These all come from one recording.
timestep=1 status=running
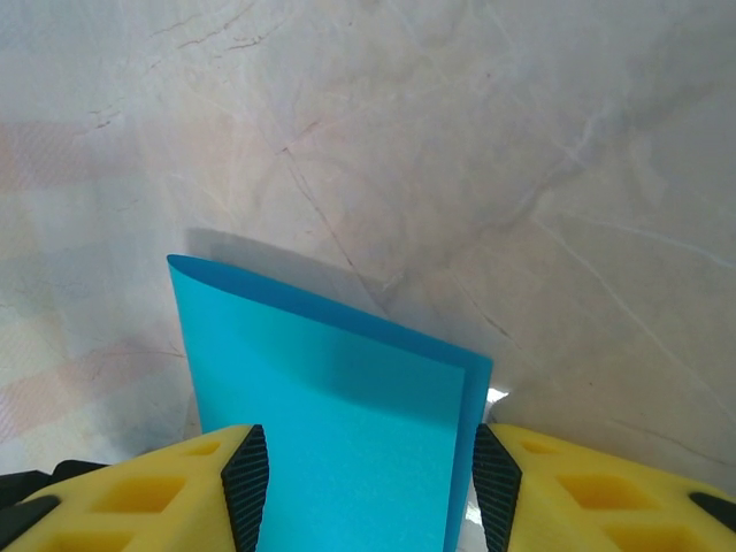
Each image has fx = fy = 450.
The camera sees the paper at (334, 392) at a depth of 4 inches.
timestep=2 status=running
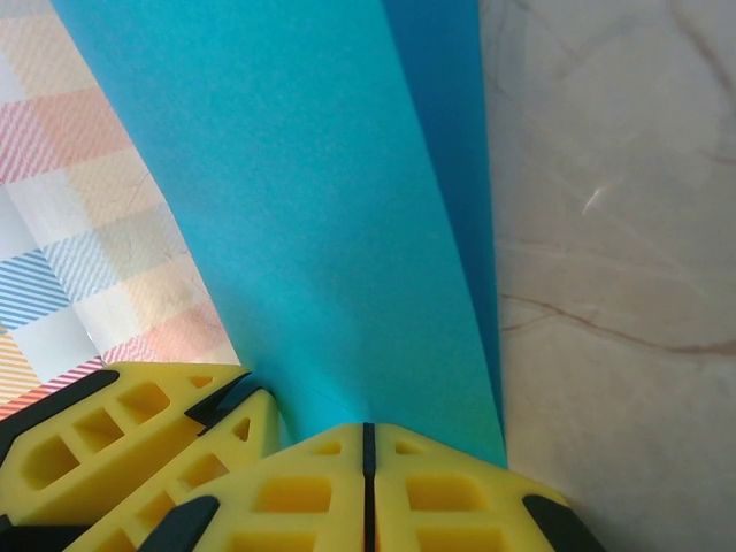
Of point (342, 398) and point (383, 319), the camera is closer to point (383, 319).
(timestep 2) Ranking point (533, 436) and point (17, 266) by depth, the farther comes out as point (17, 266).
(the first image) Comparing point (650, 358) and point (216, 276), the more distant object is point (216, 276).
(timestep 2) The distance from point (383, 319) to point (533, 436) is 1 inch.
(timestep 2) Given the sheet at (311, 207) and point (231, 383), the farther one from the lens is point (231, 383).
